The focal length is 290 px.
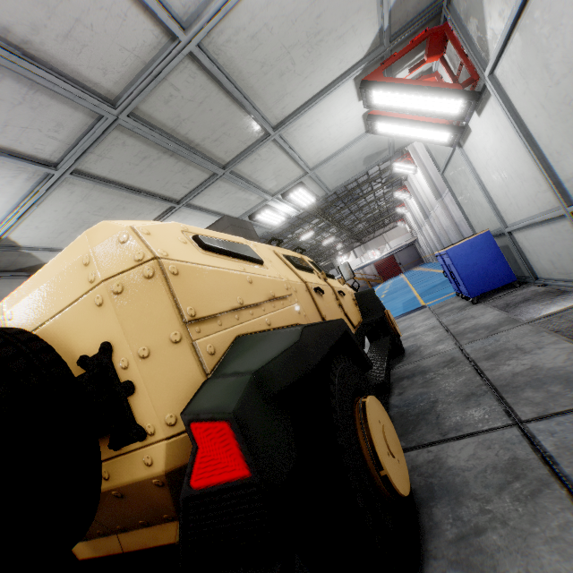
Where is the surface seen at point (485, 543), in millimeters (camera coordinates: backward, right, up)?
(-1310, 911, -1172)

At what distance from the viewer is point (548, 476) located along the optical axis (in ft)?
4.85

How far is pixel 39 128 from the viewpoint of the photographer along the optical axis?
9.34 ft

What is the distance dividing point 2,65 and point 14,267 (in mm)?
3776

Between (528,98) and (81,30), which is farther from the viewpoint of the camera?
(528,98)

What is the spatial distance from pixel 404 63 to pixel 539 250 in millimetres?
3559

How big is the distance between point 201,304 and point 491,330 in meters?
4.07

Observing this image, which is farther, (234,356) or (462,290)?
(462,290)

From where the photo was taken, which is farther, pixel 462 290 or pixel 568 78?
pixel 462 290

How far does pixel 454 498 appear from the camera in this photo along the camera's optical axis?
1.61 meters

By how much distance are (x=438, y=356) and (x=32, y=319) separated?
4108 millimetres

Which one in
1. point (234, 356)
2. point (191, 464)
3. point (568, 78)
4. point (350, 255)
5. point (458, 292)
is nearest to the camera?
point (191, 464)

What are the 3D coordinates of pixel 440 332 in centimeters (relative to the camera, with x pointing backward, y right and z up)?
(-482, 259, -78)

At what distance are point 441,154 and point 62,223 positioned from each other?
24.8 feet

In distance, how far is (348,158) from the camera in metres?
6.66

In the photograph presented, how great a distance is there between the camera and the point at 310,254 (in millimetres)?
46156

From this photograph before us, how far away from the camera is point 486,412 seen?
2215 mm

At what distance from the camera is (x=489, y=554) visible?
126cm

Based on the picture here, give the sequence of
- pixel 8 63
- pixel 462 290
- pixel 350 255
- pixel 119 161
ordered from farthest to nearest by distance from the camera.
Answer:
pixel 350 255 → pixel 462 290 → pixel 119 161 → pixel 8 63

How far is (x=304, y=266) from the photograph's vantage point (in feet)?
9.78

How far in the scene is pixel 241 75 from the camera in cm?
330

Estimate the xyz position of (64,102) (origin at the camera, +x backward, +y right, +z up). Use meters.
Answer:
(-2.72, -2.11, 1.74)

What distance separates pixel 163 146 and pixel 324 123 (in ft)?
8.92
